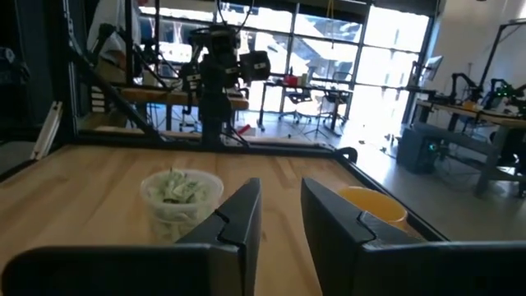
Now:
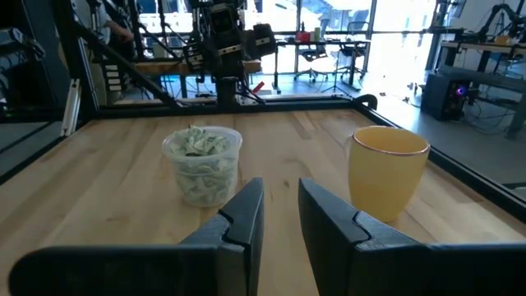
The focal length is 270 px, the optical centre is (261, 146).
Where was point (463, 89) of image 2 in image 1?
[435, 145]
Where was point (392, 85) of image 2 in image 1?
[371, 134]
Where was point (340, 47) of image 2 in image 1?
[325, 93]
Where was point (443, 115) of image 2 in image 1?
[417, 168]
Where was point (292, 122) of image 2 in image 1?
[274, 168]
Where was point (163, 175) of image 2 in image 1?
[136, 215]
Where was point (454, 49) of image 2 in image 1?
[427, 108]
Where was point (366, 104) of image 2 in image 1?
[346, 156]
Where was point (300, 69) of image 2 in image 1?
[285, 110]
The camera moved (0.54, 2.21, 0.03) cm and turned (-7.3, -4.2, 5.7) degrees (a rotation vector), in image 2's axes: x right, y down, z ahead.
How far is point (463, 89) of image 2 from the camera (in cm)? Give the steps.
In image 1: (435, 145)
Lens distortion: small
Corrected for the turn = (435, 145) rotated by (7.3, 4.2, -5.7) degrees = (464, 90)
Parallax in x = 464 - 463 = 1 px, too small to triangulate
Estimated depth ≈ 299.9 cm
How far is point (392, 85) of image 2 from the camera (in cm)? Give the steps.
In image 1: (371, 134)
Lens distortion: small
Corrected for the turn = (371, 134) rotated by (7.3, 4.2, -5.7) degrees = (393, 86)
Parallax in x = 393 - 392 = 1 px, too small to triangulate
Estimated depth ≈ 427.5 cm
